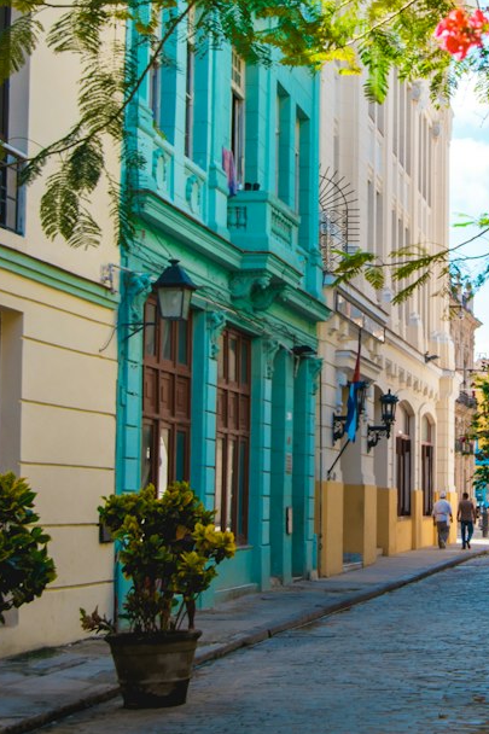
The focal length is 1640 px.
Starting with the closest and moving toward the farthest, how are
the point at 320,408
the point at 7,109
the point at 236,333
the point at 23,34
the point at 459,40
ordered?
the point at 459,40 < the point at 23,34 < the point at 7,109 < the point at 236,333 < the point at 320,408

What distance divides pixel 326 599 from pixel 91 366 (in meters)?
7.22

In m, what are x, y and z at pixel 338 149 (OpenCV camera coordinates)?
(1.83, -4.26, 31.92)

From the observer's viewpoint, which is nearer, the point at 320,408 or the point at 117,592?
the point at 117,592

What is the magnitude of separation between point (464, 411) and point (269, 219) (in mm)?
47157

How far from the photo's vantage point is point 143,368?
1960 centimetres

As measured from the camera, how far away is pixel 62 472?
17.0 meters

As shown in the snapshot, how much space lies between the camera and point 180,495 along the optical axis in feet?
42.5

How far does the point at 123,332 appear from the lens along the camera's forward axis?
18.6 meters

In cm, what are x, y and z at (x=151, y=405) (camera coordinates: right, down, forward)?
(-111, 44, 2015)

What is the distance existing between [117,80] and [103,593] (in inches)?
488

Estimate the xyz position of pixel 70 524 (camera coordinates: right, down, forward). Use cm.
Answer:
(-175, 158, 1719)

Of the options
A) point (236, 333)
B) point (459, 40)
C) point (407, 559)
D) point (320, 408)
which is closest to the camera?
point (459, 40)

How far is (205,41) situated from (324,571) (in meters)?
22.5

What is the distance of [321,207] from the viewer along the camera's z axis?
29.5m

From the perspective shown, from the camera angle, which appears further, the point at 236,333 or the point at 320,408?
the point at 320,408

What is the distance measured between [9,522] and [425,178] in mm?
36644

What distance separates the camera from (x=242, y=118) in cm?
2487

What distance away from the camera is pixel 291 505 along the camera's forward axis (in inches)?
1096

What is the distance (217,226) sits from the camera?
22549mm

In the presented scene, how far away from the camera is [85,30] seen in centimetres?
637

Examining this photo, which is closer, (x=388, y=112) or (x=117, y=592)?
(x=117, y=592)

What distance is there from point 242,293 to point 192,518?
11.2 m
